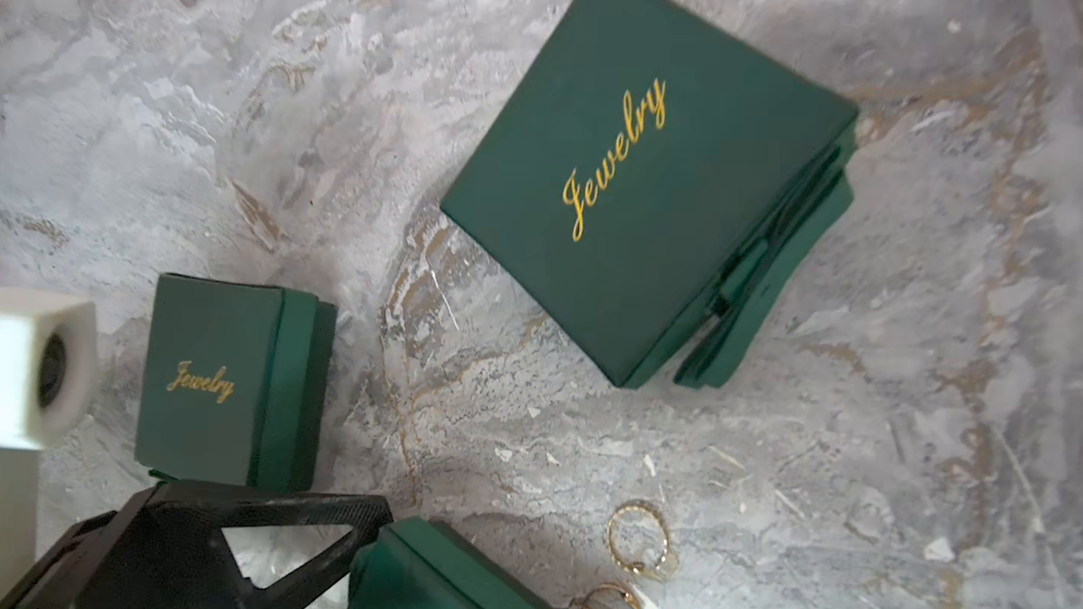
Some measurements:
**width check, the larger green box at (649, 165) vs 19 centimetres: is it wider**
no

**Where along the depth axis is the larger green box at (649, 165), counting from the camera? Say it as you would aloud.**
fourteen centimetres

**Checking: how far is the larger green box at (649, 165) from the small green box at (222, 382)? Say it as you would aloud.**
nineteen centimetres

